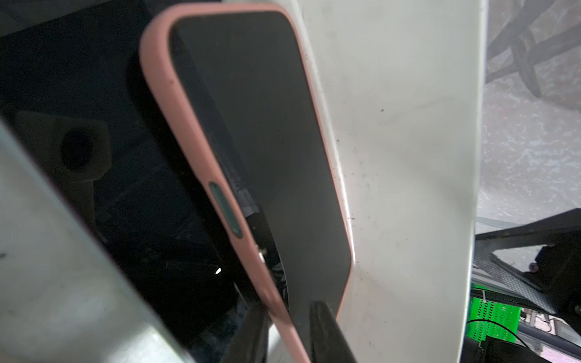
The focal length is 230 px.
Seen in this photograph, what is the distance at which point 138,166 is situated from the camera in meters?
0.08

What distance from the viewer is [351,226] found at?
15.0 cm

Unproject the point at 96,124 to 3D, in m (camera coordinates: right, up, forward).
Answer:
(-0.059, 0.016, 0.069)

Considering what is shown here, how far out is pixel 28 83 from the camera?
0.06 meters

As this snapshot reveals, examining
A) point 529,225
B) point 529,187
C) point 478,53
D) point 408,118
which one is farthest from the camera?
point 529,187

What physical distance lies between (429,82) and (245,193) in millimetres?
88

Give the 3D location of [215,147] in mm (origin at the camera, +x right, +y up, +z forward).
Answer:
(-22, 9, 68)

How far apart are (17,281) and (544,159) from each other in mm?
629

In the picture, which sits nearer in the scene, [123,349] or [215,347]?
[123,349]

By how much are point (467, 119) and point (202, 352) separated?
146 mm

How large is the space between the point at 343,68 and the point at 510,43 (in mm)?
409

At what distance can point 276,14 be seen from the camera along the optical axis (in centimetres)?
9.3

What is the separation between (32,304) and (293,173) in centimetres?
9.0

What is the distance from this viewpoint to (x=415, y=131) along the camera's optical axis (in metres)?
0.11

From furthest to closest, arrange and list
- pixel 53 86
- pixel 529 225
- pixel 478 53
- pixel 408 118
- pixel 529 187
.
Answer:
pixel 529 187 > pixel 529 225 > pixel 408 118 > pixel 478 53 > pixel 53 86

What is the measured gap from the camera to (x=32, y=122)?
0.06 m

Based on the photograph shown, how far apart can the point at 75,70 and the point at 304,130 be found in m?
0.08

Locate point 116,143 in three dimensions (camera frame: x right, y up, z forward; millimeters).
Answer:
(-56, 11, 73)

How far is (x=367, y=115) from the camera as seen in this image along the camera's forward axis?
0.12 meters

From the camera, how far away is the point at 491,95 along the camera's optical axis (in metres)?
0.40

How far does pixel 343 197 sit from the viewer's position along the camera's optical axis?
0.14m

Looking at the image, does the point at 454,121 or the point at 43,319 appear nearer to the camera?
the point at 43,319

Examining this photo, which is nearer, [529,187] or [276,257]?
[276,257]
